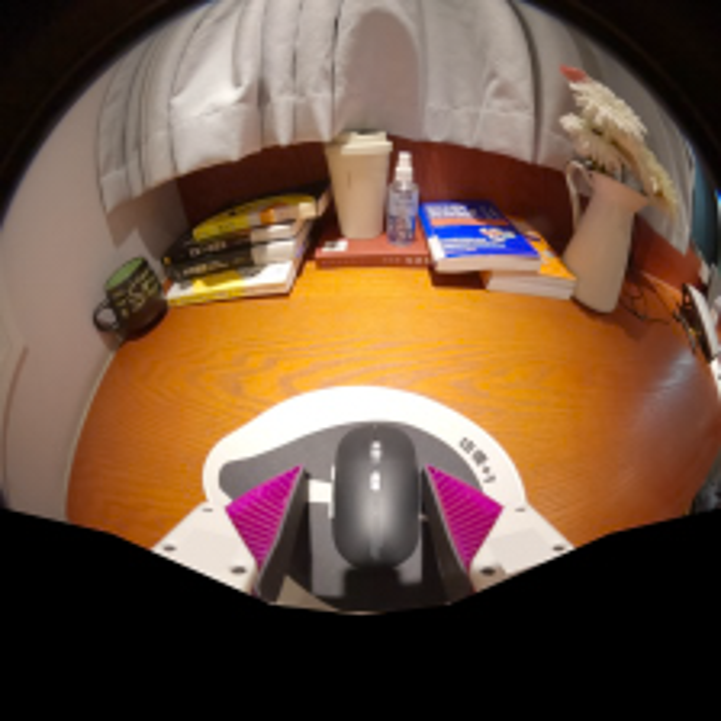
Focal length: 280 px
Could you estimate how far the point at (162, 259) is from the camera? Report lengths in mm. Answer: Roughly 359mm.
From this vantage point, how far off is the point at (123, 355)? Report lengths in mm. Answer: About 309mm from the camera.
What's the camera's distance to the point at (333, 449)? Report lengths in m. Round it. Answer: 0.22m.
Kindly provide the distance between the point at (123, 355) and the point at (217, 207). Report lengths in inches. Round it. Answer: About 13in apart.
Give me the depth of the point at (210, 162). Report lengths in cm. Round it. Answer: Estimated at 21cm.
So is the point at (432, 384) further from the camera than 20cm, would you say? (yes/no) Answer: Yes
